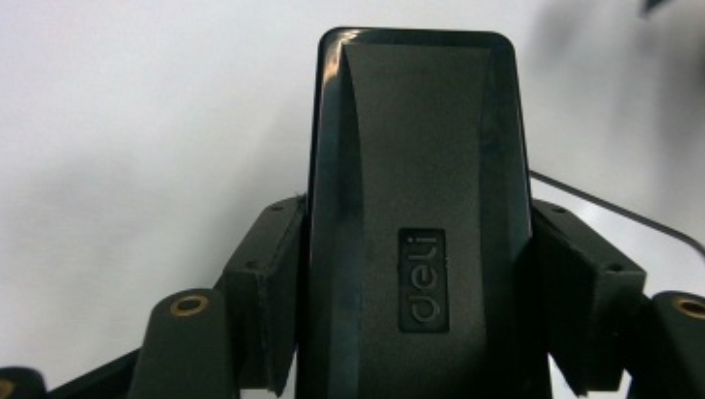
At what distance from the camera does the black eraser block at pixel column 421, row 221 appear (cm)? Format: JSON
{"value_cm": 7.9}
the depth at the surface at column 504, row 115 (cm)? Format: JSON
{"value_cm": 8.7}
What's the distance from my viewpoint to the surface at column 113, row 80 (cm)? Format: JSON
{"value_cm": 20.4}
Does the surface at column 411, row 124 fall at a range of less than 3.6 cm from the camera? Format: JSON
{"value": false}
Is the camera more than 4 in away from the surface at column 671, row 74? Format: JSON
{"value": true}
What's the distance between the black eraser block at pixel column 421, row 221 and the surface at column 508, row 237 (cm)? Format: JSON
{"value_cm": 1.7}
